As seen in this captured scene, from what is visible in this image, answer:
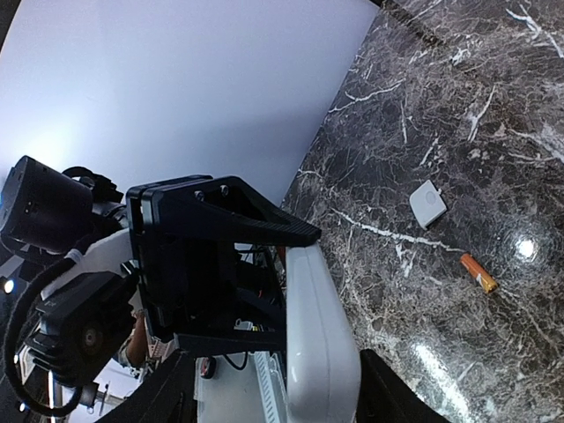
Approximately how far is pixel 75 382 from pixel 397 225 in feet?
1.078

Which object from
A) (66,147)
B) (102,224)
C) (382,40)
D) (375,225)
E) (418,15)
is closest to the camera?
(102,224)

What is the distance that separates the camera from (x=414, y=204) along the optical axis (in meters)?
0.304

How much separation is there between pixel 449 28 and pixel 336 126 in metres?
0.319

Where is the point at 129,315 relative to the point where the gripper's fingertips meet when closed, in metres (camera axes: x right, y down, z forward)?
(-0.071, -0.002, 0.036)

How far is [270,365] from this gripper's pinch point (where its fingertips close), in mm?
419

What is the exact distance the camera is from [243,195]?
0.572 ft

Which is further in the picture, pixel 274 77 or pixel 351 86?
pixel 274 77

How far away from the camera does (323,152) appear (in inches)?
24.65

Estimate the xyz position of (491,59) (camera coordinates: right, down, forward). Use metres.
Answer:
(0.245, -0.172, 0.249)

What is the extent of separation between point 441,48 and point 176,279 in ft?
1.447

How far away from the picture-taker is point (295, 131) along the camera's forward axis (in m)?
0.745

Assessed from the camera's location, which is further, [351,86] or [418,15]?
[351,86]

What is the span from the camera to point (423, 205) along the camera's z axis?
0.292 metres

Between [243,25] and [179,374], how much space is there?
0.760 meters

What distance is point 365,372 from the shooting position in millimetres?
81

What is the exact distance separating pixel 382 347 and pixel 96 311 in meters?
0.264

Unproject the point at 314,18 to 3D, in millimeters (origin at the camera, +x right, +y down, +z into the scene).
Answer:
(103, -495, 661)

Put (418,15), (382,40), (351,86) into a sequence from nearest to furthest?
(418,15)
(382,40)
(351,86)

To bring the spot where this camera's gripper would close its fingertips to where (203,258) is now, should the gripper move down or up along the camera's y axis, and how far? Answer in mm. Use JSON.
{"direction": "up", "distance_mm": 24}

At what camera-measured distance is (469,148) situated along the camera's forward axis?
0.258m

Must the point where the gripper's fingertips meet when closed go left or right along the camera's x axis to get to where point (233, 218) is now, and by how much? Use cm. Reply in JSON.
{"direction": "left", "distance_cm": 1.9}

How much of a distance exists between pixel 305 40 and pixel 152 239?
704 mm

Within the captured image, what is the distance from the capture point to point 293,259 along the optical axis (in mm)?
121

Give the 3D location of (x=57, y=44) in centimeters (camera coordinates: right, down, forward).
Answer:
(-56.5, -43.9, 56.4)

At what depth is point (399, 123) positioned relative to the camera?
15.47 inches

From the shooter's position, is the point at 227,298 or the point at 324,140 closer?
the point at 227,298
